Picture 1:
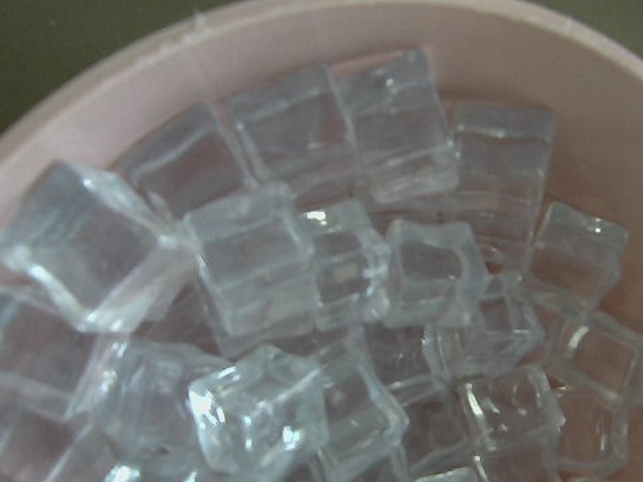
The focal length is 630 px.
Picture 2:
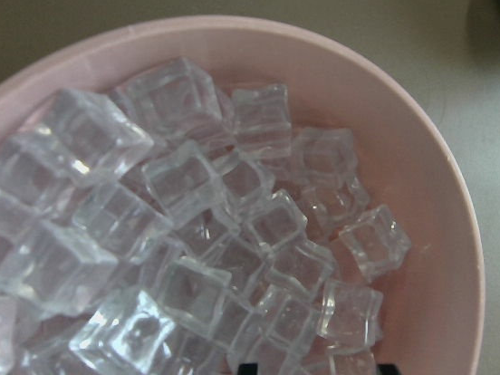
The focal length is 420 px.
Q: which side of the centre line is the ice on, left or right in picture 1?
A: left
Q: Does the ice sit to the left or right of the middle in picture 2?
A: right
